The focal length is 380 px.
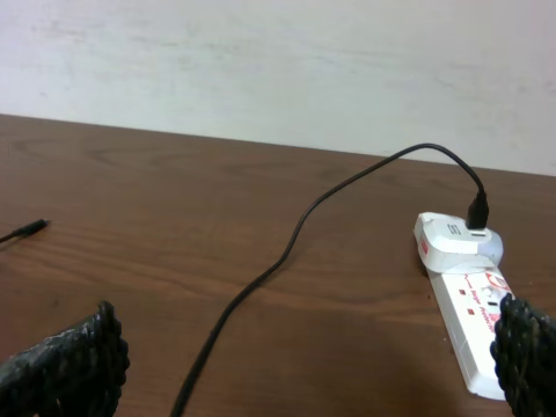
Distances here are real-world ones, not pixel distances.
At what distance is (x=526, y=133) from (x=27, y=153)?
2.445 feet

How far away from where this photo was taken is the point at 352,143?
0.604 metres

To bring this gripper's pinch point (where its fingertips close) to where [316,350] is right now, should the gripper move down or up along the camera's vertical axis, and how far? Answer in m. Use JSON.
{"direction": "down", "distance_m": 0.073}

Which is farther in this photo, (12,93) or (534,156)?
(12,93)

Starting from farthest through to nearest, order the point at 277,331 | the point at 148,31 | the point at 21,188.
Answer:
the point at 148,31 → the point at 21,188 → the point at 277,331

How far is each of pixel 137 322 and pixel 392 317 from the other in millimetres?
208

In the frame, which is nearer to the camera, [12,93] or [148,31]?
[148,31]

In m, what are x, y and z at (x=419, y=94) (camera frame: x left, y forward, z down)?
(-0.215, 0.551, -0.172)

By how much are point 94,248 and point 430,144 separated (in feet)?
1.536

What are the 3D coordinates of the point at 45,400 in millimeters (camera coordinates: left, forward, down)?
(42, 71, 35)

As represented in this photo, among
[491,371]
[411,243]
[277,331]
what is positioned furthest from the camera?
[411,243]

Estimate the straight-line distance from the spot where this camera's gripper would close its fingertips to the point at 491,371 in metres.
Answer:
0.223

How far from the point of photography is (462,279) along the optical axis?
320 millimetres

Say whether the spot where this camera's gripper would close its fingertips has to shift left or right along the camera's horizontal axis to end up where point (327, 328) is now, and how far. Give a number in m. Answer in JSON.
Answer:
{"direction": "right", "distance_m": 0.034}

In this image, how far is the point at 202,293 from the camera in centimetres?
33.2

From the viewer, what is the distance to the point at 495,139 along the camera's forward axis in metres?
0.570

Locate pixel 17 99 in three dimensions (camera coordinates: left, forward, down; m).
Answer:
(0.422, 0.637, -0.179)

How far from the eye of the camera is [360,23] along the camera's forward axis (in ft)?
1.684

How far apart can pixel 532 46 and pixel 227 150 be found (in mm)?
465

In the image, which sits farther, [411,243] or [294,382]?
[411,243]

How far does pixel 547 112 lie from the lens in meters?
0.539

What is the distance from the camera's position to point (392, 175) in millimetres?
547

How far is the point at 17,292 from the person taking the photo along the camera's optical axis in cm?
32.8

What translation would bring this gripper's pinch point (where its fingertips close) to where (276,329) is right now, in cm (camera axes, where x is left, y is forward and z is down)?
(0.7, 20.6, 6.2)

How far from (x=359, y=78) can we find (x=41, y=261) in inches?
18.09

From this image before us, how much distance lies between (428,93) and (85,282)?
1.659ft

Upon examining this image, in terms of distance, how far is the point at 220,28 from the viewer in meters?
0.540
